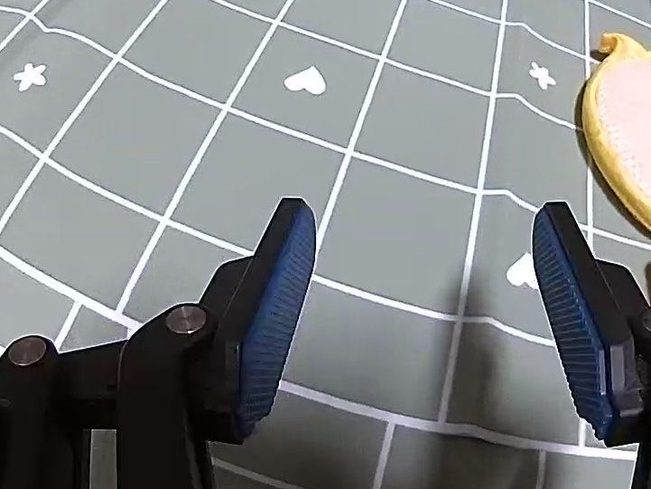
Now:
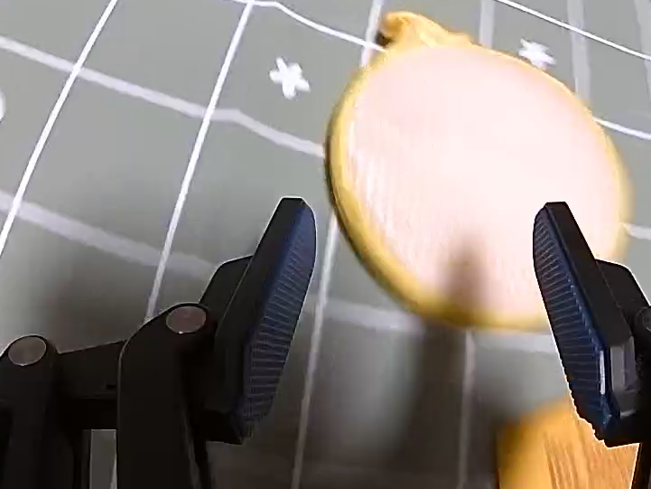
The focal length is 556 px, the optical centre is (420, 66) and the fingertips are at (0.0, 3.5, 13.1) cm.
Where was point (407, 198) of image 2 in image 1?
[644, 156]
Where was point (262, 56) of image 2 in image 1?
[521, 59]
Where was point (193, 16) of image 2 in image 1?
[463, 30]
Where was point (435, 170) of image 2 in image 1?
out of view
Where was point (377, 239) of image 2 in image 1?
[631, 181]
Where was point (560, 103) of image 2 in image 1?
out of view
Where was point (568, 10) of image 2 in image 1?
out of view
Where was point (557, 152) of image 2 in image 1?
out of view
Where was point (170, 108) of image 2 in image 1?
[464, 89]
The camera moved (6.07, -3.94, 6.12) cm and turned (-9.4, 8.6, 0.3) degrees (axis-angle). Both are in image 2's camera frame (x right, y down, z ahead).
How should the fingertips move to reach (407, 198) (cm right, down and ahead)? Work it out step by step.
Match in image 1: (644, 156)
Lens distortion: too large to triangulate
Estimated depth: about 15.9 cm
Right of the camera = (x - centre x) * depth / focal length = (407 - 420) * 15.9 / 556 = -0.4 cm
Down from the camera = (y - centre y) * depth / focal length = (198 - 66) * 15.9 / 556 = 3.8 cm
From the fingertips = (right, down, depth) - fingertips = (-0.4, 3.8, 15.9) - (0.0, 3.5, 13.1) = (-0.4, 0.3, 2.8) cm
Between the fingers? no
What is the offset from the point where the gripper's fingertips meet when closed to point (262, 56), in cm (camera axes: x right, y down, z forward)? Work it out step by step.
Match in image 1: (521, 59)
Lens distortion: small
With the camera's turn undone = (521, 59) rotated by (9.4, -8.6, -0.3) degrees = (437, -33)
Shift in x = 437 - 262 = 175 px
Pixels from centre = 437 - 420 = 17 px
Depth = (focal length * move right - pixels from centre * move ahead) / shift = (556 * 6.07 - 17 * 6.12) / 175 = (3374.92 - 104.04) / 175 = 3270.88 / 175 = 18.7 cm
Right of the camera: about -5.5 cm
Down from the camera: about -0.4 cm
From the fingertips = (right, down, depth) - fingertips = (-5.5, -0.4, 18.7) - (0.0, 3.5, 13.1) = (-5.5, -3.9, 5.6) cm
Between the fingers? no
